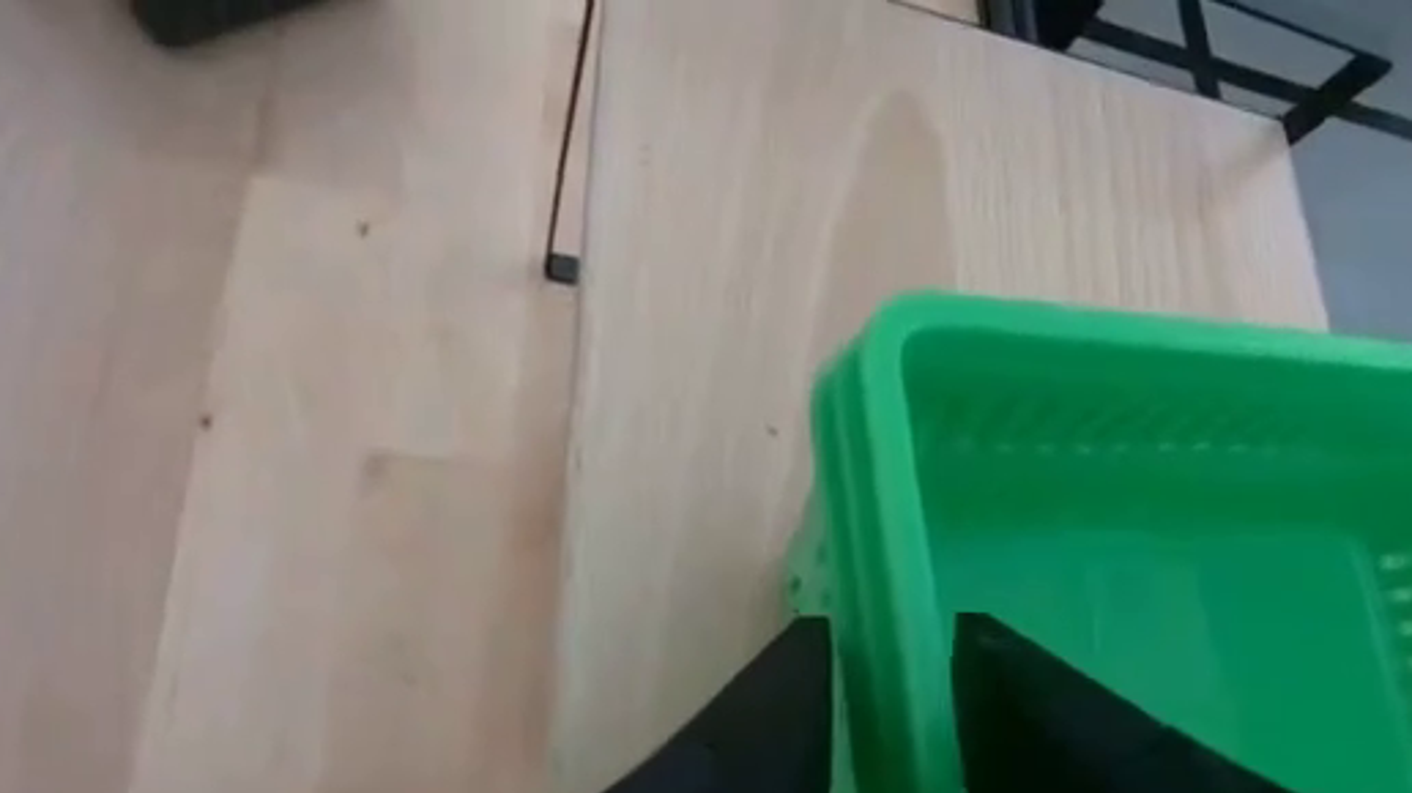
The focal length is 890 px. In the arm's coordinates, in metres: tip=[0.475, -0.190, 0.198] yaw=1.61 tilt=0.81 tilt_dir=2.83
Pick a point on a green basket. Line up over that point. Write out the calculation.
Green basket: pixel (1325, 531)
Spot straight below the gripper: (629, 776)
Offset right in the image ≈ 0.111 m
Offset up in the image ≈ 0.037 m
Image right, in the arm's axes = (cos(yaw), sin(yaw)) = (cos(1.61), sin(1.61)) = (-0.039, 0.999)
Image up, in the arm's axes = (-sin(yaw), cos(yaw)) = (-0.999, -0.039)
Move = offset right × image right + offset up × image up = 0.111 × (-0.039, 0.999) + 0.037 × (-0.999, -0.039) = (-0.041, 0.109) m
New position = tip + move = (0.475, -0.190) + (-0.041, 0.109) = (0.434, -0.081) m
Distance to move = √((-0.041)² + 0.109²) = 0.116 m
Already lined up (within 0.02 m)? 0.116 ≥ 0.02, so no
